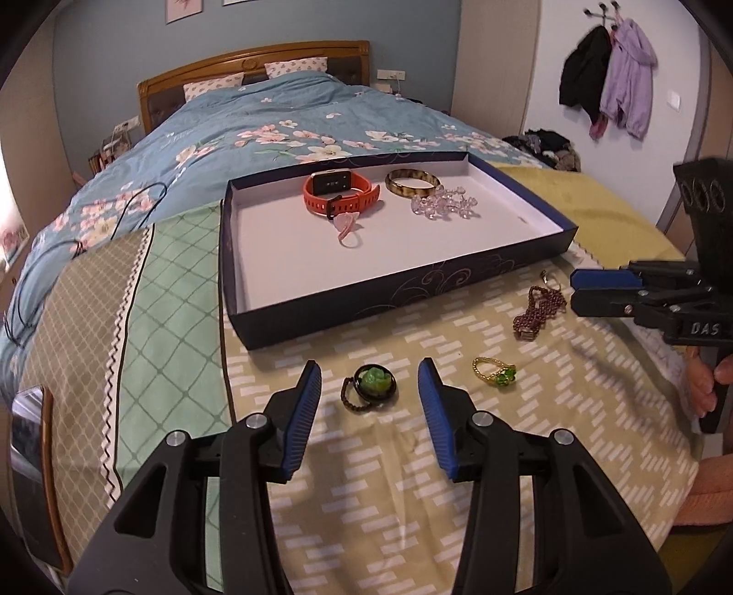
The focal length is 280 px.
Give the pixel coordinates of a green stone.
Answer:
(371,388)

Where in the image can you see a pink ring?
[346,230]

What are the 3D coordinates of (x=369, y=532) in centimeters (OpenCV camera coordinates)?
(0.0, 10.1, 8.8)

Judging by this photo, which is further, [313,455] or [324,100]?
[324,100]

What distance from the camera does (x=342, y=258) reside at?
20.7 centimetres

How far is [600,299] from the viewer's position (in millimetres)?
126

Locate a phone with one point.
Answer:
(32, 435)

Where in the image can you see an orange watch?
(341, 192)

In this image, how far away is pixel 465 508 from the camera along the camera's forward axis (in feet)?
0.313

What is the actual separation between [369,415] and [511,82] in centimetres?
233.9

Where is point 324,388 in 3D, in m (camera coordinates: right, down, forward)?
(-0.023, 0.048, 0.138)

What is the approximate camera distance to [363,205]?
247 mm

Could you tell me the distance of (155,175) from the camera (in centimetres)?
60.8

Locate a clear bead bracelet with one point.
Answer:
(442, 204)

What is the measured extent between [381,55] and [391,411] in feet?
8.309

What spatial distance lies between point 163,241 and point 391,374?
0.813ft

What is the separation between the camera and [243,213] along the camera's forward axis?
250mm

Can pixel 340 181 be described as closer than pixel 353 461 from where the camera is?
No

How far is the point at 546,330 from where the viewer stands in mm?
168

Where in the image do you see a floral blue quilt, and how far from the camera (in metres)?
(257, 119), 0.745 metres

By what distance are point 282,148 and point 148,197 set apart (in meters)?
0.405

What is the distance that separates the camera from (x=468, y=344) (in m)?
0.161

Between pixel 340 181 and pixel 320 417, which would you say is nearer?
pixel 320 417
